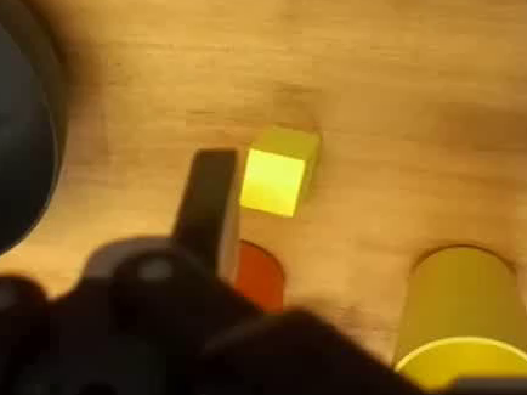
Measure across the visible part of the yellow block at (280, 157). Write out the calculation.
Physical size ≈ 4.4 cm
Edges: (269, 214), (287, 127)
Size in the image = √((287 − 269)² + (214 − 127)²) = 89 px
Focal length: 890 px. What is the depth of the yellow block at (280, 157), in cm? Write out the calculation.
Distance from the camera = focal length × physical size ÷ size in the image = 890 × 4.4 ÷ 89 = 44.0 cm
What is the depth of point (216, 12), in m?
0.431
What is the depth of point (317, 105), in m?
0.447
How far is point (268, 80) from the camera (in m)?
0.445
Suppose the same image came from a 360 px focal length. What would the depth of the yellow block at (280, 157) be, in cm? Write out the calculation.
Distance from the camera = focal length × physical size ÷ size in the image = 360 × 4.4 ÷ 89 = 17.8 cm
